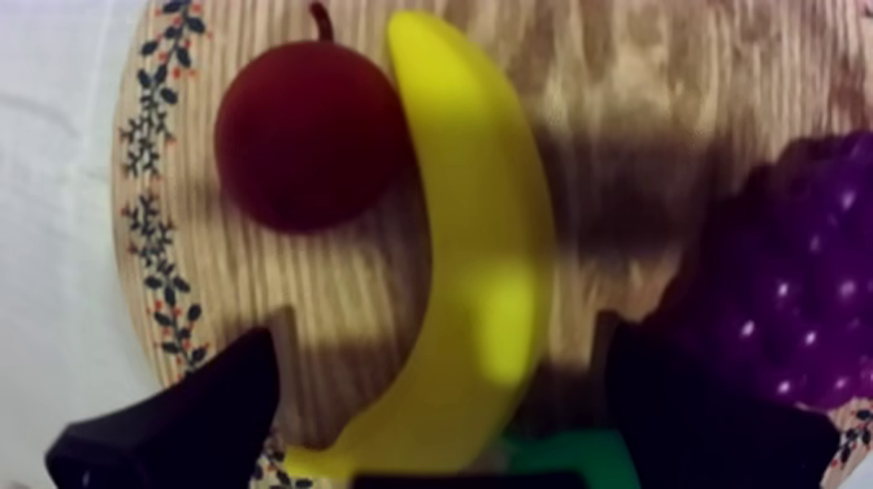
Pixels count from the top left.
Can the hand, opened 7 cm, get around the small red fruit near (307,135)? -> Yes.
